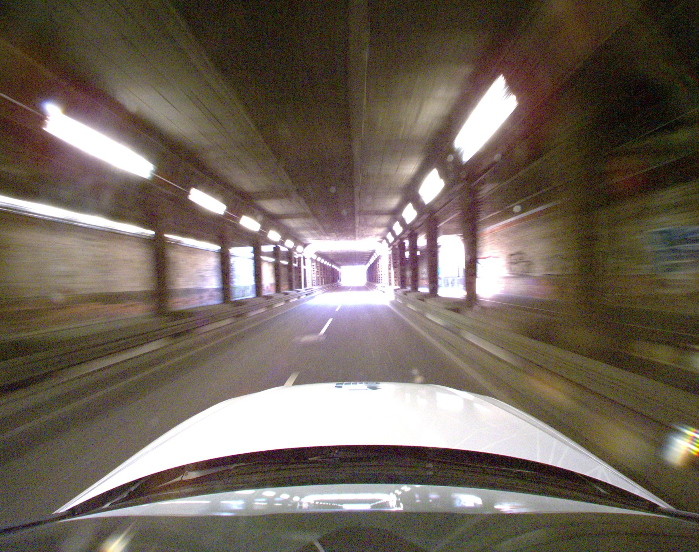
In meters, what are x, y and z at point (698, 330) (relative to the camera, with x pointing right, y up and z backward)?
(6.97, -1.08, -5.37)

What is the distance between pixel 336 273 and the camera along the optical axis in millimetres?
64965

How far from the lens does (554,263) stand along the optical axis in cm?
1239

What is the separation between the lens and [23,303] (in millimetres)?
9148

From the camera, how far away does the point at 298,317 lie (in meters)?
11.8

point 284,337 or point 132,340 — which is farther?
point 284,337

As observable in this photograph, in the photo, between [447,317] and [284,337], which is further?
[284,337]

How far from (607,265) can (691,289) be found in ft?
23.4

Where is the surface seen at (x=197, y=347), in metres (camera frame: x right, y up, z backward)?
(-3.73, -1.74, -6.84)

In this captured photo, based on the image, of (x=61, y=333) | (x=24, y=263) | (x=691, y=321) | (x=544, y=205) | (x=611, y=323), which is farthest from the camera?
(x=544, y=205)

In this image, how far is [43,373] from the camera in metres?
3.80

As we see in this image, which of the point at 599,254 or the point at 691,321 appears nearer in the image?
the point at 599,254

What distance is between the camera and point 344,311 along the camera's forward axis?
43.9 ft

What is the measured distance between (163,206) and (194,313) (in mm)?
2876

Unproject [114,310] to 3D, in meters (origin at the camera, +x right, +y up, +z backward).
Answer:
(-10.54, -1.54, -12.54)

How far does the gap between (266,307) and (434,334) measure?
916 cm

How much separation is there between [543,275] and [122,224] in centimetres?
2034

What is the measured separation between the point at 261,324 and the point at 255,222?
4727 millimetres

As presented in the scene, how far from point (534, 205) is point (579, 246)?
11.7 meters

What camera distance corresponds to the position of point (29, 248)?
9527 mm

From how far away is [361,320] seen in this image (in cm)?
1024

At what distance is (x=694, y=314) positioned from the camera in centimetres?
691

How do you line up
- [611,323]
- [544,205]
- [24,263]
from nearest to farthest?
[611,323] < [24,263] < [544,205]
